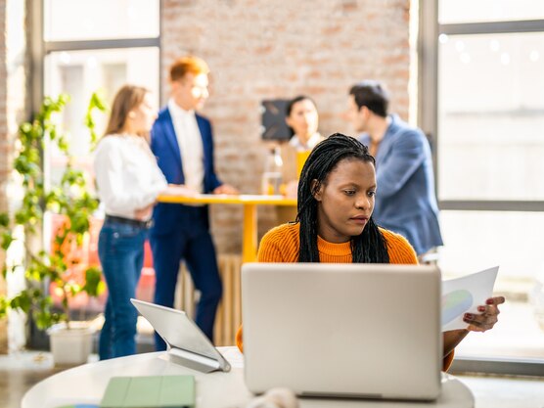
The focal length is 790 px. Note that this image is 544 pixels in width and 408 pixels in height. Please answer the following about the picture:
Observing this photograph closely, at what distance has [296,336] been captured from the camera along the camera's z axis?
1419 mm

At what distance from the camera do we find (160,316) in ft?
5.85

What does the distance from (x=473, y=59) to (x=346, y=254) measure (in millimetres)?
2754

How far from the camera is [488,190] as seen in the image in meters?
4.51

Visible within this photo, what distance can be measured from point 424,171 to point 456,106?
37.1 inches

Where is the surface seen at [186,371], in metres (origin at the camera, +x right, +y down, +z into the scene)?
(-0.20, 0.38, 1.81)

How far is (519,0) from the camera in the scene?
14.4ft

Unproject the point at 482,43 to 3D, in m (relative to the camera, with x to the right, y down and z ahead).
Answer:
(1.21, -0.92, 4.49)

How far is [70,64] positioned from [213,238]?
1.50 metres

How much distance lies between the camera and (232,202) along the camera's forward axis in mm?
3821

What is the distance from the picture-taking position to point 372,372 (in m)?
1.43

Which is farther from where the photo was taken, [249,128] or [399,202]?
[249,128]

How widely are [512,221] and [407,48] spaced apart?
115cm

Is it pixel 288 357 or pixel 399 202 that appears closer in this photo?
pixel 288 357

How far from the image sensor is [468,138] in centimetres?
454

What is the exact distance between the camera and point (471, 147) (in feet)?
14.9

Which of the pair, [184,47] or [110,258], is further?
[184,47]

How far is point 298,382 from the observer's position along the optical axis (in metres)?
1.45

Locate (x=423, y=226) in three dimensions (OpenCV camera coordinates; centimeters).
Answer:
(72, 11, 376)

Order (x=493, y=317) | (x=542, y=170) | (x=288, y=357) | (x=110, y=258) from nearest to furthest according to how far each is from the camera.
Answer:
1. (x=288, y=357)
2. (x=493, y=317)
3. (x=110, y=258)
4. (x=542, y=170)

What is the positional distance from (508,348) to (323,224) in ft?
9.00

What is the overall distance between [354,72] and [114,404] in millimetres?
3302

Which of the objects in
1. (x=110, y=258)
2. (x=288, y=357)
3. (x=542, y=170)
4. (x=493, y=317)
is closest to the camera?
(x=288, y=357)
